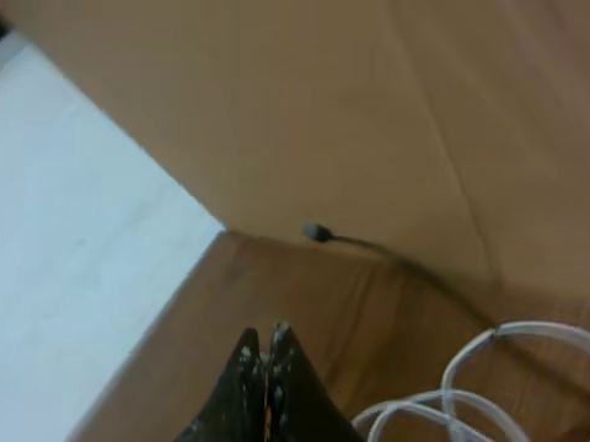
The point at (446, 325) is how far from the camera?
352 millimeters
What depth would a depth sensor at the camera report for the point at (39, 151)?
448 millimeters
Is it the point at (10, 310) or the point at (493, 237) that's closer to the camera?
The point at (493, 237)
From where this photo was taken, how far away is the point at (321, 312)?
429 millimeters
Report the depth value at the point at (527, 103).
197 millimeters
Estimate the real-world distance between the point at (493, 237) and the point at (321, 312).
190 millimeters
Q: distance between the point at (294, 38) and the point at (527, 103)?
124 millimeters
